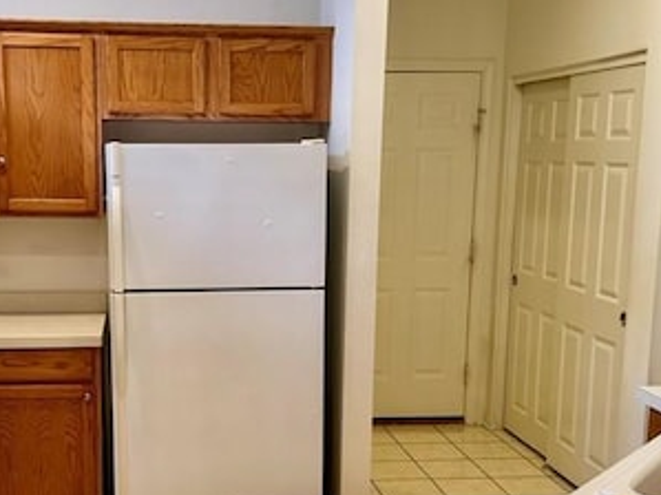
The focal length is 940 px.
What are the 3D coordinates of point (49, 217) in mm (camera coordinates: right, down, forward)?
(-1195, -128, 3949)

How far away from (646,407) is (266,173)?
1.50 metres

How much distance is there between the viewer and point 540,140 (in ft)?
16.0

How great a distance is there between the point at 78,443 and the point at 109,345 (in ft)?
1.35

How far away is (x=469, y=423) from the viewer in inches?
212

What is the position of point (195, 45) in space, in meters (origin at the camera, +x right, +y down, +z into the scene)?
(-0.54, -0.79, 3.77)

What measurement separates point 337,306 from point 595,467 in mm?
1420

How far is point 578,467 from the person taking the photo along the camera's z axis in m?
4.35

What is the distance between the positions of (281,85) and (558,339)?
184 cm

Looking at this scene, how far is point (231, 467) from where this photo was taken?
352 centimetres

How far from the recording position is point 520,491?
434 centimetres

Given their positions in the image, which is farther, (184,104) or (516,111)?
(516,111)

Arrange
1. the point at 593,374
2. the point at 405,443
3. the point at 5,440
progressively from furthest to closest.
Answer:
the point at 405,443, the point at 593,374, the point at 5,440

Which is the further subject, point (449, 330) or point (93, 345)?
point (449, 330)

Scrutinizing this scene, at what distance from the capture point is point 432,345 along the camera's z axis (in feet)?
17.5

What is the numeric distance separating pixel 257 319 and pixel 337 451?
677 millimetres

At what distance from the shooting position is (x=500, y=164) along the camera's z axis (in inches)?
205

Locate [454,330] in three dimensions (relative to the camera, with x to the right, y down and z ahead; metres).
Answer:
(0.68, 0.47, 5.33)

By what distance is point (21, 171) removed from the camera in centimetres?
369

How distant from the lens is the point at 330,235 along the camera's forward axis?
3.78 meters

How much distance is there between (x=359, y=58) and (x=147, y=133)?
106 centimetres

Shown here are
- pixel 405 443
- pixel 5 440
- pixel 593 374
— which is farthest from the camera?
pixel 405 443

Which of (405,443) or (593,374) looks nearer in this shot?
(593,374)
